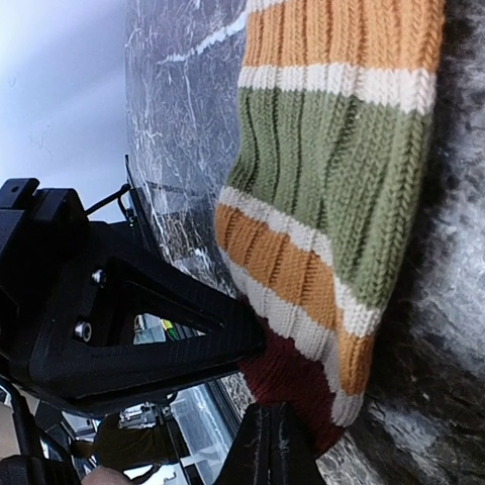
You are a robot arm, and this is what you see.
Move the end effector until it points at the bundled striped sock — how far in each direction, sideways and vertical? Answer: 0.8 centimetres to the right, then 6.6 centimetres up
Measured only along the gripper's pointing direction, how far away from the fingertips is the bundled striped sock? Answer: roughly 1.6 centimetres
